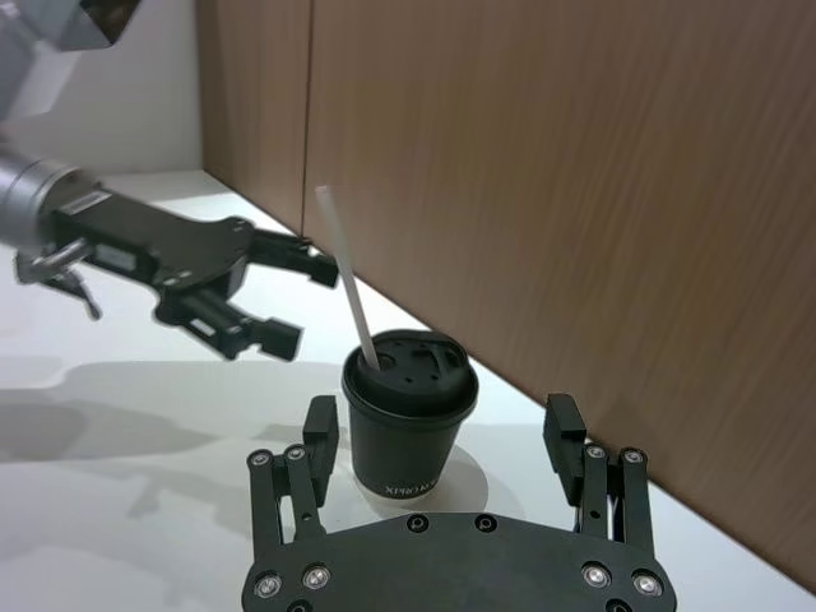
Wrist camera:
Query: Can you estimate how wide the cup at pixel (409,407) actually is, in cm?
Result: Somewhere near 8.2 cm.
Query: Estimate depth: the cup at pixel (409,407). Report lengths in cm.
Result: It's 30.6 cm away.
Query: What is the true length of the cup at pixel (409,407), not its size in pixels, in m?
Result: Around 0.116 m long.
